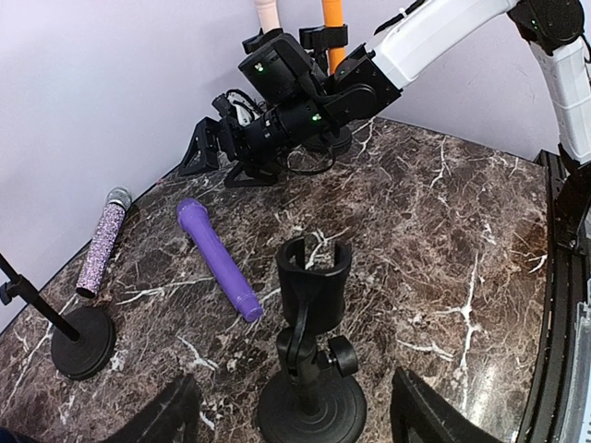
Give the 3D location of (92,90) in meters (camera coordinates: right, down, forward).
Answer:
(-0.340, -0.230, 0.447)

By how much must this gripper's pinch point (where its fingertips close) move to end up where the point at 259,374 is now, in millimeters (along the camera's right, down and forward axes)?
(-34, 115, 233)

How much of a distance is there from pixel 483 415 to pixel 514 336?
0.110 m

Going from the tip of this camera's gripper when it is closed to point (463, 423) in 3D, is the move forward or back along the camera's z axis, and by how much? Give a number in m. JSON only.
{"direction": "back", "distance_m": 0.036}

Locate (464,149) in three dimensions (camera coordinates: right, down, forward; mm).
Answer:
(366, -150, 574)

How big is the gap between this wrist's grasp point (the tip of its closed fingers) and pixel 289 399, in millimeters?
229

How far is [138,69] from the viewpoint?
0.507 meters

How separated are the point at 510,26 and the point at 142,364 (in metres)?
0.855

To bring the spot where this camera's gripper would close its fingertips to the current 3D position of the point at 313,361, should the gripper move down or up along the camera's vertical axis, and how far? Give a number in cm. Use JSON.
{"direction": "down", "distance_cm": 2.8}

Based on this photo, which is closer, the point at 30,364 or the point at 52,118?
the point at 30,364

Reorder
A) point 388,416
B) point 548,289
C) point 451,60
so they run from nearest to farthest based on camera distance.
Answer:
point 388,416 → point 548,289 → point 451,60

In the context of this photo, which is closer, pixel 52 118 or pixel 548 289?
pixel 548 289

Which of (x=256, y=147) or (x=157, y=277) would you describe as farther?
(x=157, y=277)

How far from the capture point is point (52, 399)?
302mm

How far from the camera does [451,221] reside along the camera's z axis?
447 millimetres

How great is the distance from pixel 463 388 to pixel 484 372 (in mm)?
33

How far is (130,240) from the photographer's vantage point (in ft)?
1.644

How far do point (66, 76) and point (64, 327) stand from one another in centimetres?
39.1

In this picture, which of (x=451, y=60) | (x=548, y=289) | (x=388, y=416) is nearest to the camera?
(x=388, y=416)

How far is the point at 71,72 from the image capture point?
0.399 metres

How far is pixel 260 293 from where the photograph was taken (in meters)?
0.402

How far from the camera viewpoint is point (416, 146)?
0.597m

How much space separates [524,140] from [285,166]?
553 mm

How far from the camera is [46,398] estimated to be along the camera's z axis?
0.302 m

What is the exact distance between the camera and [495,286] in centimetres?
35.5

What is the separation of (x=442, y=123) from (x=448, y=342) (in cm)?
55.7

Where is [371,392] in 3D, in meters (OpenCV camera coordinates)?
(0.088, 0.180, 0.294)
